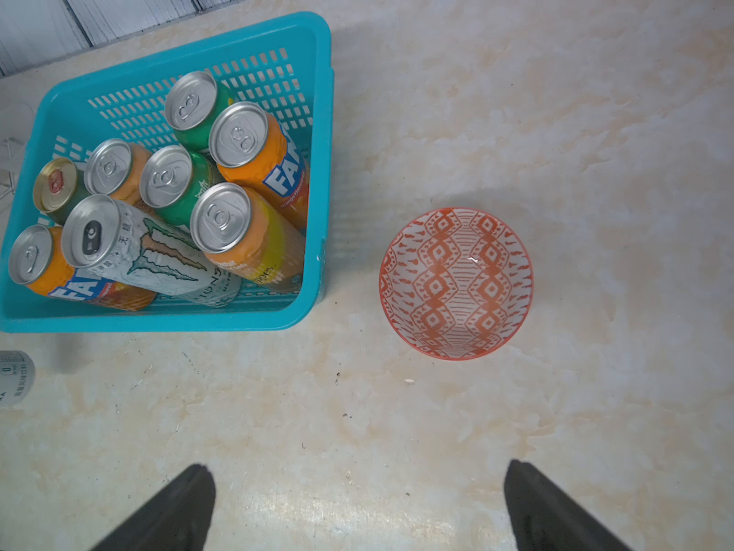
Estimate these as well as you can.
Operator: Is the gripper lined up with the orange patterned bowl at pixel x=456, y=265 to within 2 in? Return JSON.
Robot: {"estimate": false}
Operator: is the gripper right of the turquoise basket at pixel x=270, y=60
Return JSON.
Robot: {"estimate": true}
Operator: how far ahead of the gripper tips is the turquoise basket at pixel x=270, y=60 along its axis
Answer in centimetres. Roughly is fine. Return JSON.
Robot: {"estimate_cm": 30}
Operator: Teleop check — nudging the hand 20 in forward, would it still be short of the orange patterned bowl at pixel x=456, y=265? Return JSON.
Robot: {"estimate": false}
